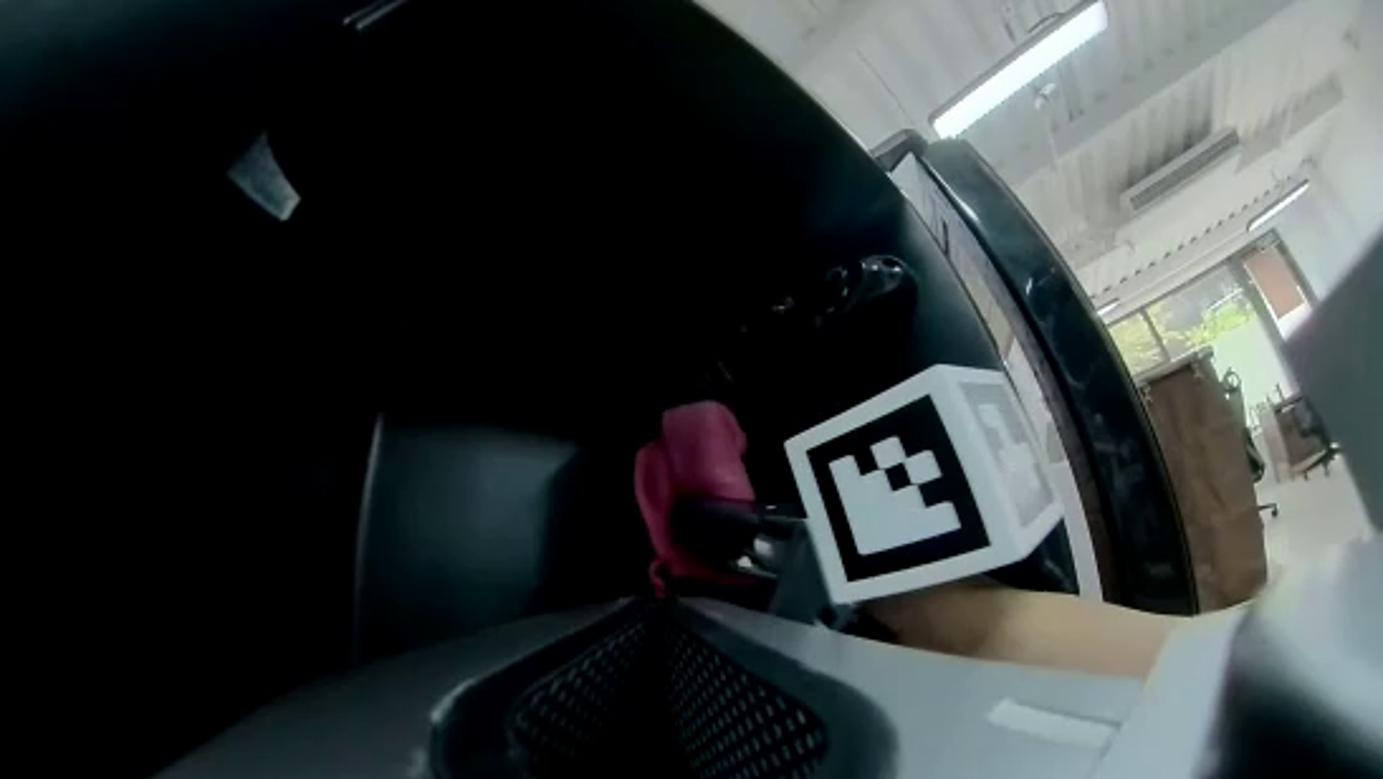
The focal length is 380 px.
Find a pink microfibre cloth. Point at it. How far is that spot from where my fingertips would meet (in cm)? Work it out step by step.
Where the fingertips would meet: at (679, 589), depth ≈ 11.0 cm
Pink microfibre cloth: at (696, 461), depth ≈ 24.5 cm
Forward = object depth − fingertip depth = 24.5 − 11.0 = 13.5 cm
Right of the fingertips ≈ 2.0 cm
Down from the fingertips ≈ -2.3 cm
Straight-line distance = √(forward² + right² + down²) = √(13.5² + 2.0² + (-2.3)²) = 13.8 cm
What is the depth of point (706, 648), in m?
0.079
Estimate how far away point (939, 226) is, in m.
0.225
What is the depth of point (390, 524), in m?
0.247
